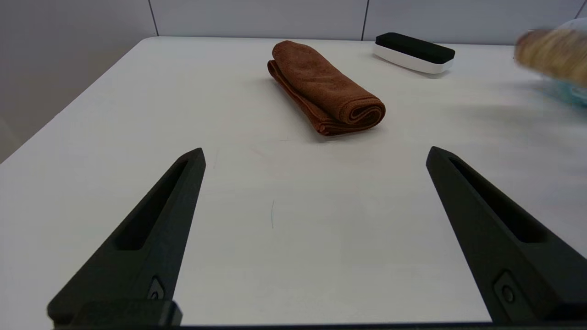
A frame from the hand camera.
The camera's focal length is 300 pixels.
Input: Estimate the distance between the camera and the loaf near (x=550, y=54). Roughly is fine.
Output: 33 centimeters.
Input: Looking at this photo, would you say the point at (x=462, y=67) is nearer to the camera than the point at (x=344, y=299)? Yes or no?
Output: No.
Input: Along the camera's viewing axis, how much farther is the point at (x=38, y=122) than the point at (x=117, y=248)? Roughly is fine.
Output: 65 centimeters.
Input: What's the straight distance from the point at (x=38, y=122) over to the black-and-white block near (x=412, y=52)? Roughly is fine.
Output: 86 centimeters.
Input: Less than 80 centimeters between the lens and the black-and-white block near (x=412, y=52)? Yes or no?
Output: Yes.
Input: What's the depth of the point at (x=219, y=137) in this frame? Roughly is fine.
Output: 34 centimeters.
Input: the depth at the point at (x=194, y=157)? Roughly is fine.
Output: 11 centimeters.
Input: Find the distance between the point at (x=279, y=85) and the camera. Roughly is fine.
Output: 45 centimeters.
